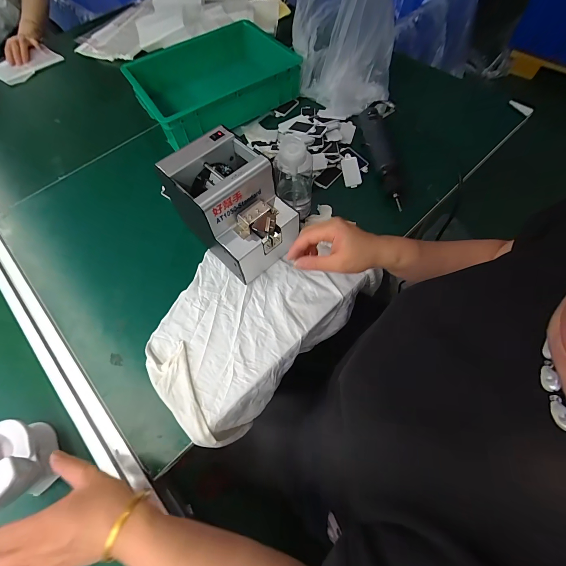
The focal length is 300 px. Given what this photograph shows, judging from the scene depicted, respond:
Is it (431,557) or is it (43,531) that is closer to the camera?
(431,557)

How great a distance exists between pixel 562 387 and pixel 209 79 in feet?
2.821

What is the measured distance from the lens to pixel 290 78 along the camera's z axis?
2.096 ft

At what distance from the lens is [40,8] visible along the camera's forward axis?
2.898ft

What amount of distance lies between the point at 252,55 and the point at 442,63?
76.8 cm

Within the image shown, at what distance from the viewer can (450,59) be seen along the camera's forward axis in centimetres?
108.2

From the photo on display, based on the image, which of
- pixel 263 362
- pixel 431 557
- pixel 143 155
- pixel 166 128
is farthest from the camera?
pixel 143 155

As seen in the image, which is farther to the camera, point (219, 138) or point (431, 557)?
point (219, 138)

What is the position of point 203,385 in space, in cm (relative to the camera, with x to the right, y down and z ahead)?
(-11.3, 14.6, 42.4)

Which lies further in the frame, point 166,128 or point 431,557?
point 166,128

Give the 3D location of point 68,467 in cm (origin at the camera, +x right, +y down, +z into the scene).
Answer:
(-23.2, 19.9, 32.0)

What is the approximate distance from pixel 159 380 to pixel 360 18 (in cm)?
72.1

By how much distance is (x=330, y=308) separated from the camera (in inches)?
18.48

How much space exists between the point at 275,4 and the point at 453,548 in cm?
113.8

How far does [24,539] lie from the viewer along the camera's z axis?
0.881 ft

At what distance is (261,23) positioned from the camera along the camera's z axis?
0.804 m

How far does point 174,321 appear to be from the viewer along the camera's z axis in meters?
0.468

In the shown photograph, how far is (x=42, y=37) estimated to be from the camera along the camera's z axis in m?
0.906

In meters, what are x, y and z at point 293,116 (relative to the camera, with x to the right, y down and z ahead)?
(0.023, -0.371, 0.661)

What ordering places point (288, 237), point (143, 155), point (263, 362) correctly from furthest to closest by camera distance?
point (143, 155), point (288, 237), point (263, 362)

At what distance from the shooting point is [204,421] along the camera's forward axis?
40.0 cm

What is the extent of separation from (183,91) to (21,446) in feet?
2.529

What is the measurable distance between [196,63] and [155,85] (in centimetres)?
11.1
